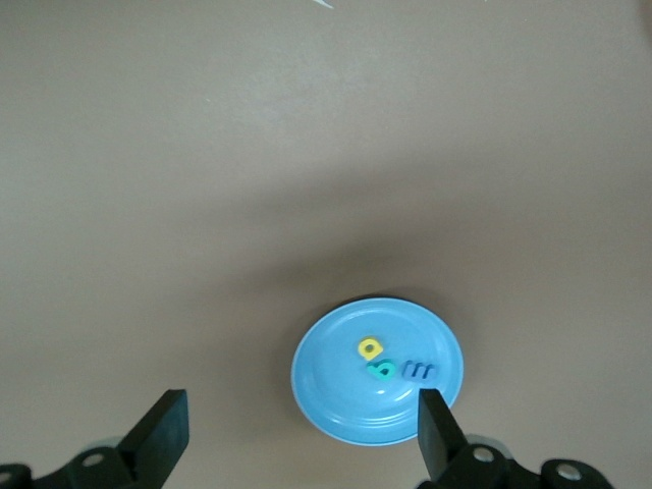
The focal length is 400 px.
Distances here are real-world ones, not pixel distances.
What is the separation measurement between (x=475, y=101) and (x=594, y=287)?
0.850ft

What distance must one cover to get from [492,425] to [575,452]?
0.414 feet

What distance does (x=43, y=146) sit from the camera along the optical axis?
397 millimetres

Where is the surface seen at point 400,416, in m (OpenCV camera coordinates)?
(0.089, 0.207, 0.486)

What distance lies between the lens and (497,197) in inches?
16.63

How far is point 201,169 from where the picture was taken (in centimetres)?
40.7

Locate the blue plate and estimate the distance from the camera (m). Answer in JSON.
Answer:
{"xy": [336, 393], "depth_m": 0.481}

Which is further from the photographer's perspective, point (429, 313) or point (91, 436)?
point (91, 436)

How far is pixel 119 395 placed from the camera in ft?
1.581

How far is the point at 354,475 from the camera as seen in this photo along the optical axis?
52.5cm

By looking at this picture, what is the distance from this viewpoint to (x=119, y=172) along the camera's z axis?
0.406 meters

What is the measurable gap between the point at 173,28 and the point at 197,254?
223 mm

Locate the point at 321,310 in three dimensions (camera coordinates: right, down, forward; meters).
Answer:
(-0.009, 0.070, 0.455)

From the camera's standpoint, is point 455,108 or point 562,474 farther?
point 455,108

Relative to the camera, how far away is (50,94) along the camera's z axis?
38.3 cm

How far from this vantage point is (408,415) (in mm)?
485

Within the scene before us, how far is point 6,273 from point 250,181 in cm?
29.3
